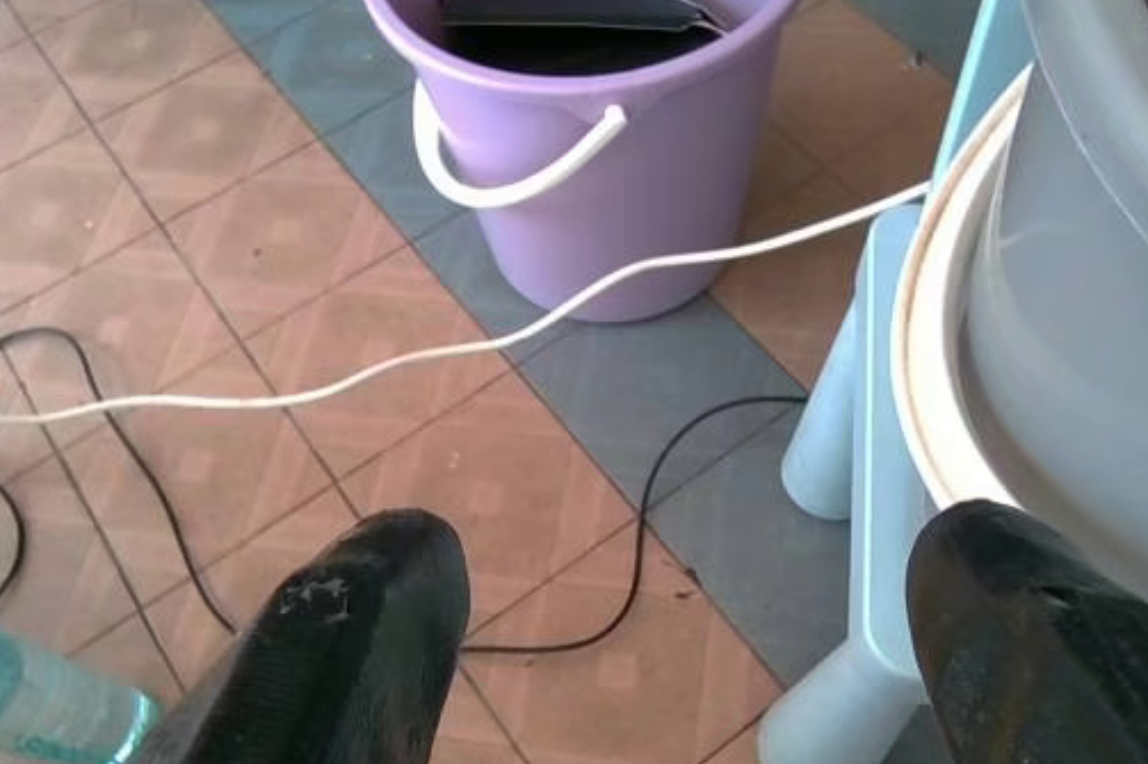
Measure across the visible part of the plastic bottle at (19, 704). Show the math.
Physical size ≈ 6.9 cm
Edges: (8, 752), (33, 645)
Apparent size = sqrt((33 - 8)^2 + (752 - 645)^2) = 110 px
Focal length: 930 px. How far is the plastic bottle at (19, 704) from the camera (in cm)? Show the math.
Depth = focal length * physical size / apparent size = 930 * 6.9 / 110 = 58.3 cm
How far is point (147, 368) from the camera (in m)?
0.875
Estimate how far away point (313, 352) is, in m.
0.869
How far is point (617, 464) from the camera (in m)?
0.799
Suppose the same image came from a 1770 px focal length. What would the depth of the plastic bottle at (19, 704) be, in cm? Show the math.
Depth = focal length * physical size / apparent size = 1770 * 6.9 / 110 = 111.0 cm
